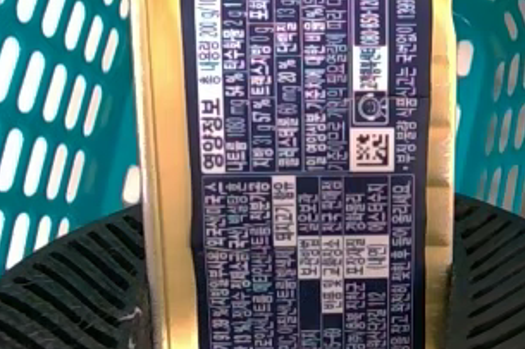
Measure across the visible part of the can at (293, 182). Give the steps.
Real span ≈ 4.8 cm
Edges: (143, 192), (451, 173)
Span in pixels = √((451 − 143)² + (192 − 173)²) = 309 px
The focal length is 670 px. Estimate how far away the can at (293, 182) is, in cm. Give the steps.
Depth = focal length × real span / span in pixels = 670 × 4.8 / 309 = 10.4 cm
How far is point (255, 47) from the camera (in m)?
0.101
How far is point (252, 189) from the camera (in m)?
0.104
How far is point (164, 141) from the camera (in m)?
0.102
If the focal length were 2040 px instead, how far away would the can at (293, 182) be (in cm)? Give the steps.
Depth = focal length × real span / span in pixels = 2040 × 4.8 / 309 = 31.7 cm
